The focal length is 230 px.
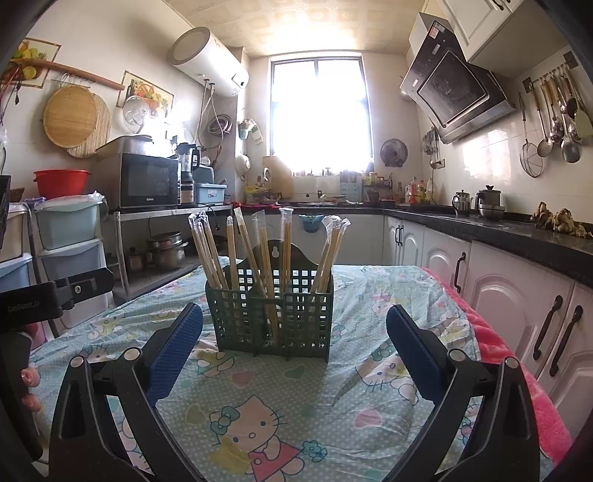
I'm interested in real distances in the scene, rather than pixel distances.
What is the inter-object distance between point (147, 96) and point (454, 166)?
234.3 centimetres

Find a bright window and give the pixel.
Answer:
[320, 111]

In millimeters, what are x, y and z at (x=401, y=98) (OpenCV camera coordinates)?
(1177, -1599, 1934)

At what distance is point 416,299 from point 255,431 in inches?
16.76

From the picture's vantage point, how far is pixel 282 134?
2339 millimetres

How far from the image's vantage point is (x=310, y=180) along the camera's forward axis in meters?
2.288

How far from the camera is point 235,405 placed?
0.205 metres

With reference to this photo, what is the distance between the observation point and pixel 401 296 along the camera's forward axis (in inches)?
18.70

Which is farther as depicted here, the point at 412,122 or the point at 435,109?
the point at 412,122

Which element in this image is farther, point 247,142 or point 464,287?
point 247,142

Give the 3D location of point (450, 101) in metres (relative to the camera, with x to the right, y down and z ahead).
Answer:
(0.996, -0.904, 0.977)

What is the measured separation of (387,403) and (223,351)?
242 millimetres

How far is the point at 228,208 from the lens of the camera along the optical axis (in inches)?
69.43

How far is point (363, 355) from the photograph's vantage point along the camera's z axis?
0.962 ft

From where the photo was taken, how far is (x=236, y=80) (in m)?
1.695

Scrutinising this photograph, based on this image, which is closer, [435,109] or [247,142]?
[435,109]

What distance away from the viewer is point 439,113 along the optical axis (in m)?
1.195

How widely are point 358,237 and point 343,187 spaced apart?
687 mm
